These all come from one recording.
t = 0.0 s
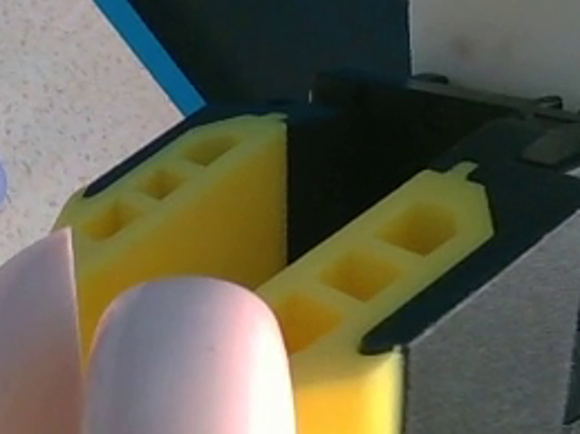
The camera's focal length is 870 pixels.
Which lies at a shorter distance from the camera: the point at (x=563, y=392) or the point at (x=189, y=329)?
the point at (x=189, y=329)
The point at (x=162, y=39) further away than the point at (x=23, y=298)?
yes
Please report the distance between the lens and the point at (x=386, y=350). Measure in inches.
4.0 in
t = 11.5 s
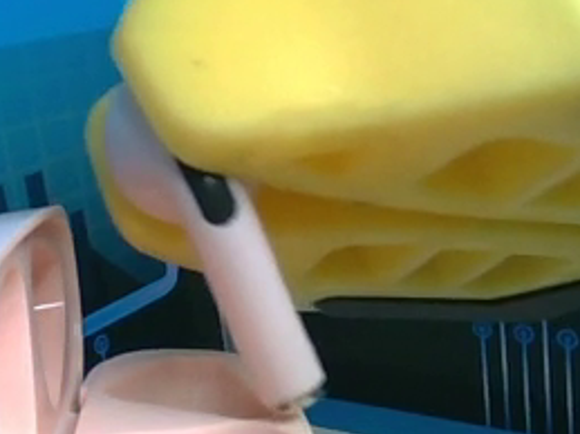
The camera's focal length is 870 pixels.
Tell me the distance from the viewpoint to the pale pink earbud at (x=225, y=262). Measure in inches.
2.8 in
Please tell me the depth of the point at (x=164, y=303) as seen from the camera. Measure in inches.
33.7 in
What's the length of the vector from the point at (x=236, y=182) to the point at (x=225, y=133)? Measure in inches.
0.2 in
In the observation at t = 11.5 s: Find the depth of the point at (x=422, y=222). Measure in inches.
3.3 in
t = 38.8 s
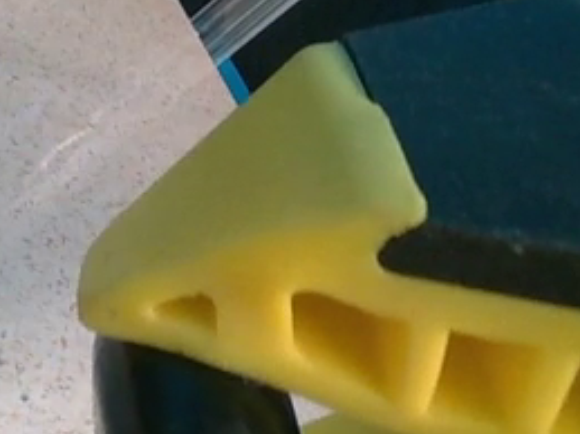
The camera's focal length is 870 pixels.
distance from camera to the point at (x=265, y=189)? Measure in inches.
3.2 in
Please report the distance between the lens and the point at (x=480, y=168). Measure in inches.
3.0 in
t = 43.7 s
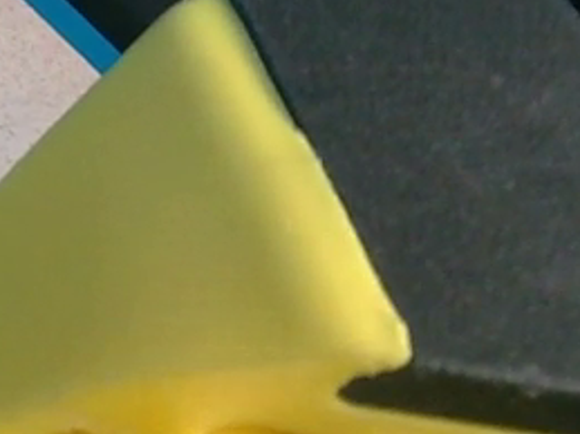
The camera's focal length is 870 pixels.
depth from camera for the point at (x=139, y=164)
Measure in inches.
2.4 in
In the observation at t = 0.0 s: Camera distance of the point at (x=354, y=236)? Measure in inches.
4.9 in
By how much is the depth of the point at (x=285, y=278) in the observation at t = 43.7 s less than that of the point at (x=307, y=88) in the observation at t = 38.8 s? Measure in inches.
1.5 in
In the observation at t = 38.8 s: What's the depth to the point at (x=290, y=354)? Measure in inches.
3.3 in
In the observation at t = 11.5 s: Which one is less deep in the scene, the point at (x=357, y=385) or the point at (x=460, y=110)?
the point at (x=460, y=110)
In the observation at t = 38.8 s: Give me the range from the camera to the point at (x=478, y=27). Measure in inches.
3.8 in
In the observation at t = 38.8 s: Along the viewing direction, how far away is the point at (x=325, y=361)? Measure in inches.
3.3 in
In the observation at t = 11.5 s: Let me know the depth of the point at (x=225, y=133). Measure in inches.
2.7 in
